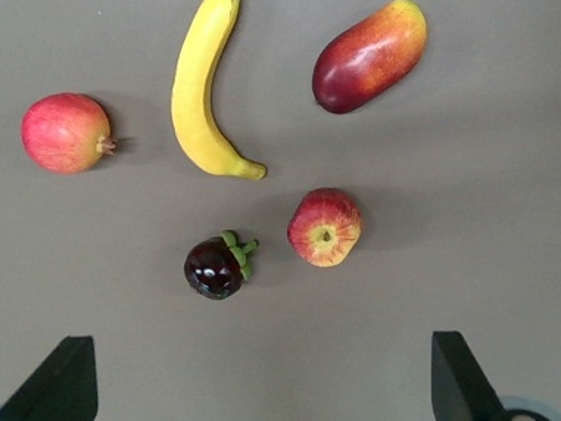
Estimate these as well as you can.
If the gripper wants to steer clear of the apple seen at x=323, y=231, which way should it move laterally?
=> left
Hey, is the fruit seen at x=376, y=52 more than 30 inches away from the gripper's fingertips if you measure in a straight line?
=> No.
Should the apple seen at x=323, y=231 go down or up in the frame in order to reach the fruit seen at x=376, y=52?
=> up
